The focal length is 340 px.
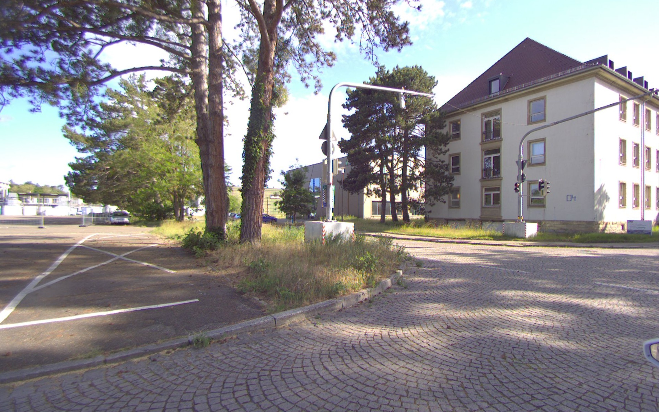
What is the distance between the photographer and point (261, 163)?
35.8 feet

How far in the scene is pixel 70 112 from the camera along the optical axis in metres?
12.4

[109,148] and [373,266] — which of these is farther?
[109,148]

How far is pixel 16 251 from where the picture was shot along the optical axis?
975 cm

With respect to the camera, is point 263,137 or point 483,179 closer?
point 263,137

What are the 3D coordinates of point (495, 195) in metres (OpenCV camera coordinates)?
(17.08, -1.34, 35.34)

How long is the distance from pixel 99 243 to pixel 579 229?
97.6ft

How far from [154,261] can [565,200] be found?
97.2 feet

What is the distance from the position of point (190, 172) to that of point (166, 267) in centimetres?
3403

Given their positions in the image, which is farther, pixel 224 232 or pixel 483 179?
pixel 483 179

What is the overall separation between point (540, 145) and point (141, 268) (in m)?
31.1

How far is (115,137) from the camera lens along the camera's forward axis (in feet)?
139

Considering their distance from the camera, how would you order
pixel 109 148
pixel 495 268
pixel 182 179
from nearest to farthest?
pixel 495 268 → pixel 182 179 → pixel 109 148

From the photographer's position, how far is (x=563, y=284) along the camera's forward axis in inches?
280

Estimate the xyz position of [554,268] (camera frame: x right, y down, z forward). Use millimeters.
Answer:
(5989, 1543, 9098)

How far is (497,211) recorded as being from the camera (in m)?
31.9

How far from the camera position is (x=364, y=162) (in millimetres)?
41653

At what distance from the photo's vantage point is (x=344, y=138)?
117 feet

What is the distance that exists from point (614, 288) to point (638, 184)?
32.9 m

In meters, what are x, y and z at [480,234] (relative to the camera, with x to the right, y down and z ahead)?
(9.24, 1.54, 21.03)

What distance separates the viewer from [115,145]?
3882 cm

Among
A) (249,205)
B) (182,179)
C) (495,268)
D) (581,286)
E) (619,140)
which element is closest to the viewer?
(581,286)

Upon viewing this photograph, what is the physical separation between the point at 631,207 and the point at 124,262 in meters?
38.4
